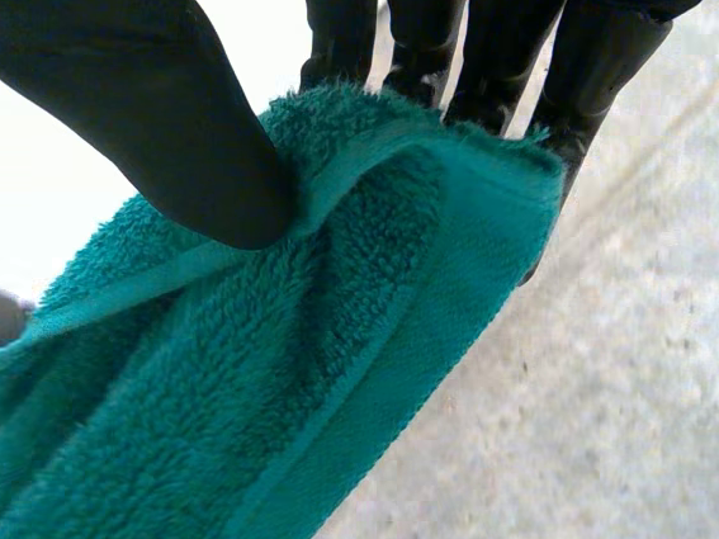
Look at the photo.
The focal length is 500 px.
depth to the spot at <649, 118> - 27in.
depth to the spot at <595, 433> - 24in.
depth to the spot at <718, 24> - 27in.
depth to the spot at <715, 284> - 23in.
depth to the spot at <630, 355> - 24in.
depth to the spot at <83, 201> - 33in.
